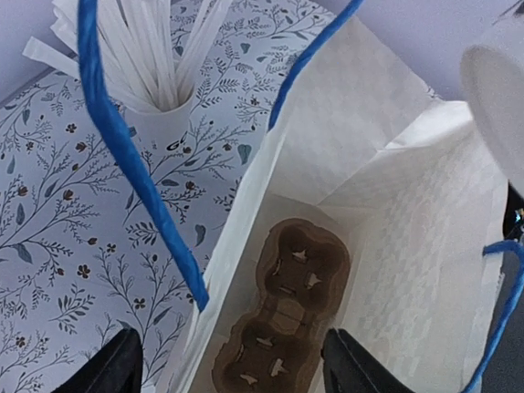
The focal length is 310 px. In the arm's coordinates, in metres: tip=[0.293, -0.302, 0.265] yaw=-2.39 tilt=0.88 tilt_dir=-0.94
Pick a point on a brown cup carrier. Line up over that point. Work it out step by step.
Brown cup carrier: at (266, 366)
Where the gripper would land: (200, 329)
Gap right in the image ≈ 0.074 m
Gap up in the image ≈ -0.044 m
Image right, in the arm's axes = (cos(yaw), sin(yaw)) = (cos(-2.39), sin(-2.39)) = (-0.731, -0.683)
Image up, in the arm's axes = (-sin(yaw), cos(yaw)) = (0.683, -0.731)
Move = gap right * image right + gap up * image up = 0.074 * (-0.731, -0.683) + (-0.044) * (0.683, -0.731) = (-0.084, -0.018) m
Goal = tip + move = (0.293, -0.302) + (-0.084, -0.018) = (0.209, -0.320) m
Length of the move = sqrt((-0.084)^2 + (-0.018)^2) = 0.086 m
Lined up before moving (within 0.02 m)? 0.086 >= 0.02, so no
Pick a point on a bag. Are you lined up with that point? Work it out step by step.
Bag: at (383, 163)
Where the gripper would land: (200, 329)
Gap right in the image ≈ 0.128 m
Gap up in the image ≈ 0.118 m
Image right, in the arm's axes = (cos(yaw), sin(yaw)) = (cos(-2.39), sin(-2.39)) = (-0.731, -0.683)
Image up, in the arm's axes = (-sin(yaw), cos(yaw)) = (0.683, -0.731)
Move = gap right * image right + gap up * image up = 0.128 * (-0.731, -0.683) + 0.118 * (0.683, -0.731) = (-0.013, -0.174) m
Goal = tip + move = (0.293, -0.302) + (-0.013, -0.174) = (0.280, -0.476) m
Length of the move = sqrt((-0.013)^2 + (-0.174)^2) = 0.174 m
Lined up (within 0.02 m)? 0.174 >= 0.02, so no
